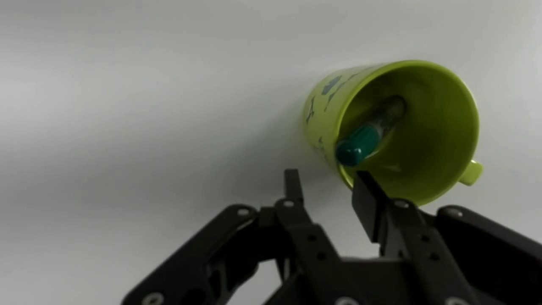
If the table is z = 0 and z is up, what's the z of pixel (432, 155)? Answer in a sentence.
Its height is 0.068 meters.

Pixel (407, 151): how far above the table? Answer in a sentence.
It's 0.039 meters up.

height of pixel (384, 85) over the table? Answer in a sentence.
Its height is 0.016 meters.

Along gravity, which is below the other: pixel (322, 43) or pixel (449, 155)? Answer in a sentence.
It's pixel (322, 43).

